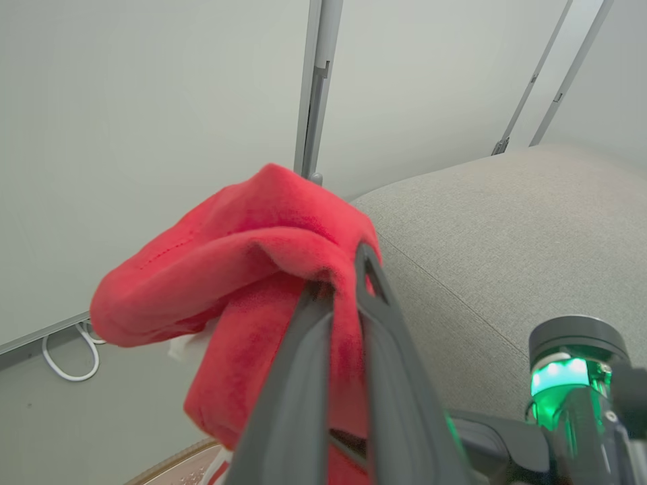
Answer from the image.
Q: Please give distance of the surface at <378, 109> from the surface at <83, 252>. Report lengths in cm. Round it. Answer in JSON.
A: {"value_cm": 69}
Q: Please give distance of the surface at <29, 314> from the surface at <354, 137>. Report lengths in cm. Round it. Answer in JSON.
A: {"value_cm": 73}
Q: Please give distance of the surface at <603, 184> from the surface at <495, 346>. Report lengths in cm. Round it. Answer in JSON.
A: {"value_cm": 62}
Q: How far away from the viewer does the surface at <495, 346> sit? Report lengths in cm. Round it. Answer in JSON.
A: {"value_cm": 37}
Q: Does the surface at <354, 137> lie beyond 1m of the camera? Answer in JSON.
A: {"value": false}
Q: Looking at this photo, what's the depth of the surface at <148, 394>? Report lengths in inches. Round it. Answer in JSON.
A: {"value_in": 24}
